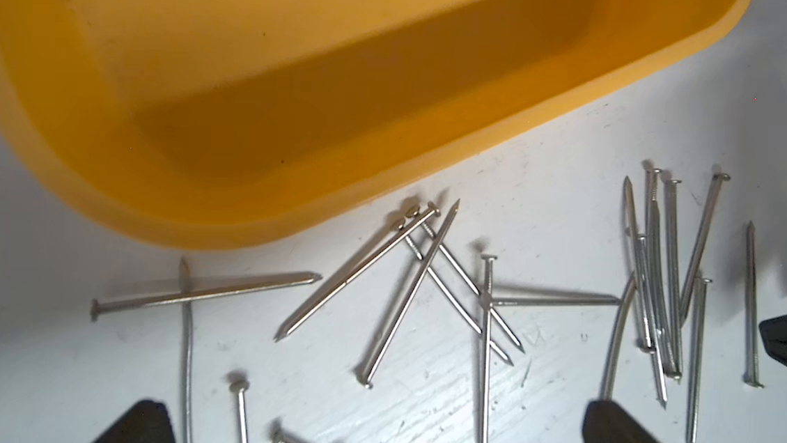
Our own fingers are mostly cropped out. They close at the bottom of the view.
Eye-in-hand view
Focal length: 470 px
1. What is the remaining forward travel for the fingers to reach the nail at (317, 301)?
6.8 cm.
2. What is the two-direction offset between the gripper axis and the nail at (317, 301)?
Left 2.4 cm, down 3.4 cm.
